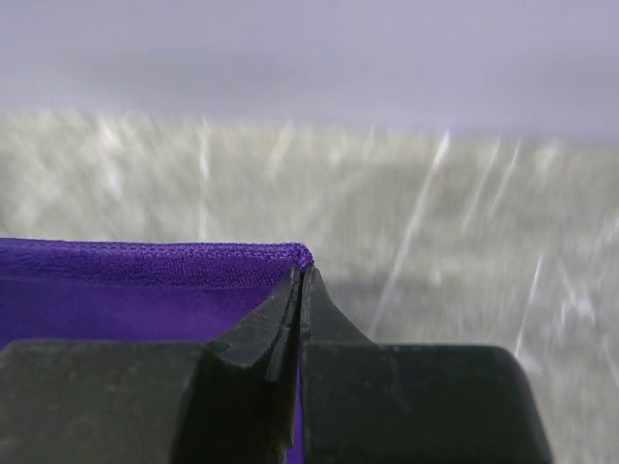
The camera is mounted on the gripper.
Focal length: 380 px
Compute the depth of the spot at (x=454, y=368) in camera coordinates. around 3.2 cm
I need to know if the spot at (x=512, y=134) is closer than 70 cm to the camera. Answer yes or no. yes
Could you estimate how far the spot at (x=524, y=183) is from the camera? around 33.7 cm
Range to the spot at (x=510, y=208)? around 33.5 cm
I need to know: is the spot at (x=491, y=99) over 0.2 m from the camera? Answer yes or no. yes
